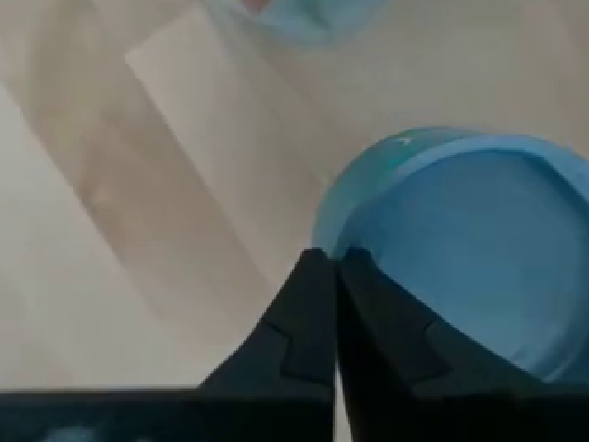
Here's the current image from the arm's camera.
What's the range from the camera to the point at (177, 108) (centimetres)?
Looks like 21.0cm.
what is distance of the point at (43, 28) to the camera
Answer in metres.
Around 0.206m.
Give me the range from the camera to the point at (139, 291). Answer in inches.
About 8.7in.
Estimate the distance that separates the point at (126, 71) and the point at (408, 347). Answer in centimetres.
Straight line: 17.8cm.
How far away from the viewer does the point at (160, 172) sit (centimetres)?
Approximately 21.4cm.
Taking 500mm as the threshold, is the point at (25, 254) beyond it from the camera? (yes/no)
no
